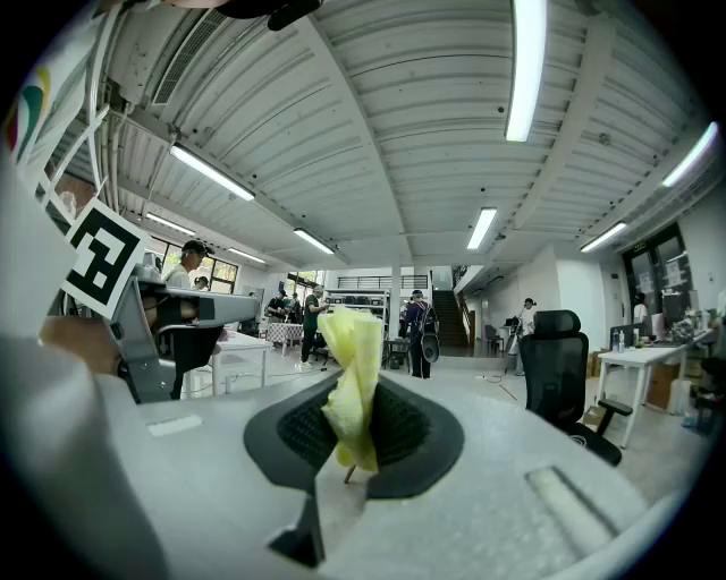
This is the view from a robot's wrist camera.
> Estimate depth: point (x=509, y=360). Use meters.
3.081 m.
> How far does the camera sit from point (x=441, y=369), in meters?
3.479 m.
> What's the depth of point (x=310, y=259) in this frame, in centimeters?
522.1 cm.
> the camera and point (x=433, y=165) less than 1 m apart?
No.
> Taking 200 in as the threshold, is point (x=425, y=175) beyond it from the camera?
No.
